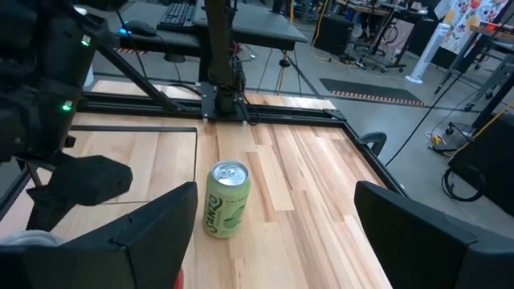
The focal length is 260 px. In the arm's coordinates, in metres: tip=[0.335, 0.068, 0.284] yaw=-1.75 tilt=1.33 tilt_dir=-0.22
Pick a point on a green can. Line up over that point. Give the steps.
Green can: pixel (229, 176)
Spot straight below the gripper: below the image
Error right in the image ≈ -0.019 m
Error up in the image ≈ 0.201 m
Image right, in the arm's axes = (cos(yaw), sin(yaw)) = (cos(-1.75), sin(-1.75)) = (-0.178, -0.984)
Image up, in the arm's axes = (-sin(yaw), cos(yaw)) = (0.984, -0.178)
Move = error right · image right + error up · image up = -0.019 · (-0.178, -0.984) + 0.201 · (0.984, -0.178) = (0.201, -0.017) m
New position = tip + move = (0.335, 0.068) + (0.201, -0.017) = (0.536, 0.051) m
Distance to move = √(0.201² + (-0.017)²) = 0.202 m
Lined up before moving (within 0.02 m)? 0.202 ≥ 0.02, so no
